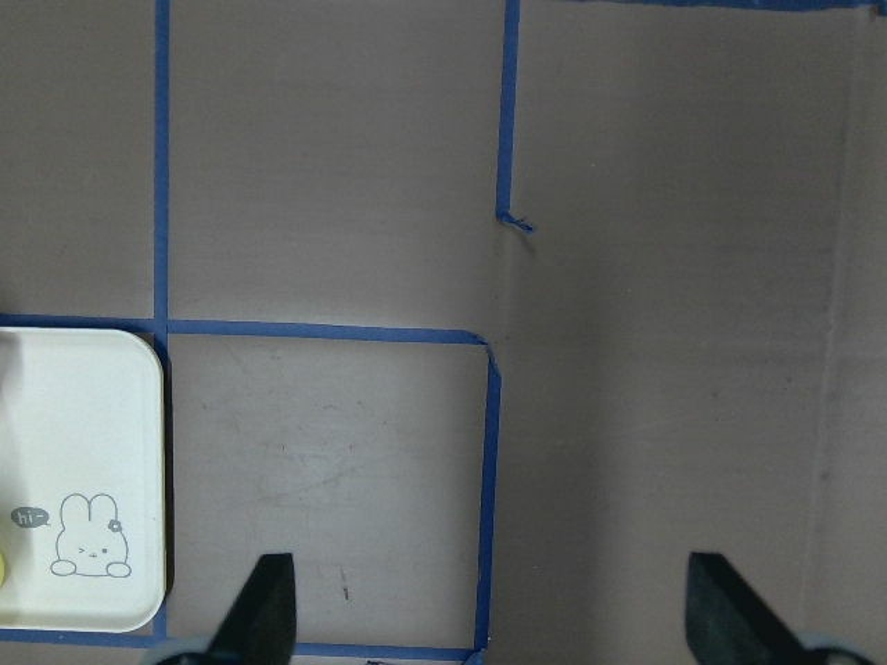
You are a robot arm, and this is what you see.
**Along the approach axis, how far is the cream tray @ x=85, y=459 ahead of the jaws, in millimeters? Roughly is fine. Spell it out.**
two hundred ninety-nine millimetres

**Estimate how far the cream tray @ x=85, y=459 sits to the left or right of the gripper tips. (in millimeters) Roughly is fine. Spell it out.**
left by two hundred seventy-eight millimetres

